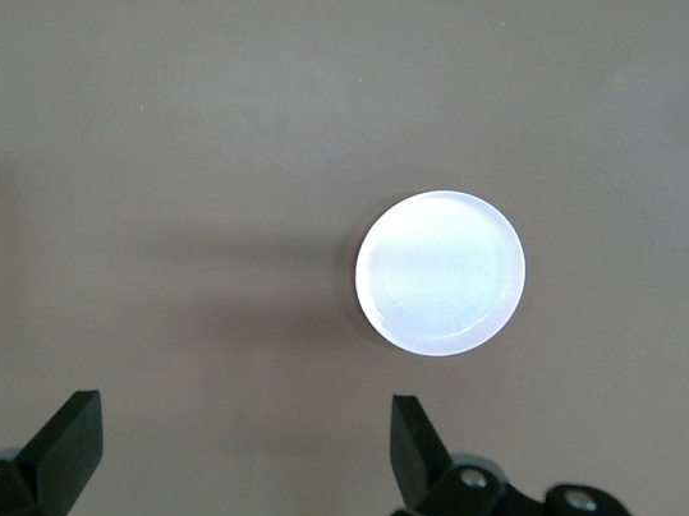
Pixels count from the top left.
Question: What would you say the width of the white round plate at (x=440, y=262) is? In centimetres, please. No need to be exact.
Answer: 18

